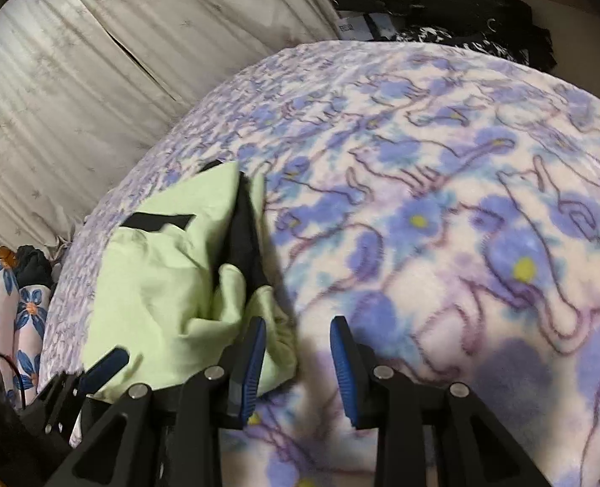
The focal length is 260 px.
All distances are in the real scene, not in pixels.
### How far is point (382, 125) from point (282, 365)?
24.3 cm

### Which of point (358, 368) or point (282, 365) is the shorter distance from the camera?
Point (358, 368)

### What is the direct line distance between point (469, 219) and point (114, 161)?
150.7 cm

### Identify whichever of point (469, 219) and point (447, 96) lies farther from the camera.
Point (447, 96)

### Depth ordering question: point (318, 81) in front of point (382, 125) relative to the camera?
No

